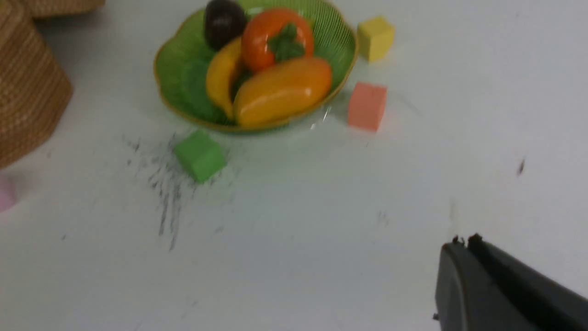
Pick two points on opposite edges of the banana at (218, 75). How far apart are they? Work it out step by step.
Real size ≈ 3.6 cm
Edges: (206, 73), (237, 79)
Size in the image = √((237 − 206)² + (79 − 73)²) = 32 px
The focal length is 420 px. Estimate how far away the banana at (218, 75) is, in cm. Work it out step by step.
Distance from the camera = focal length × real size / size in the image = 420 × 3.6 / 32 = 47.2 cm
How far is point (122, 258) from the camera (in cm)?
40.6
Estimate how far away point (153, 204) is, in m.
0.44
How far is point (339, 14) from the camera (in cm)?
54.2
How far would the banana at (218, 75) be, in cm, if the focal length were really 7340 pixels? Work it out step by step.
Distance from the camera = focal length × real size / size in the image = 7340 × 3.6 / 32 = 825.8 cm
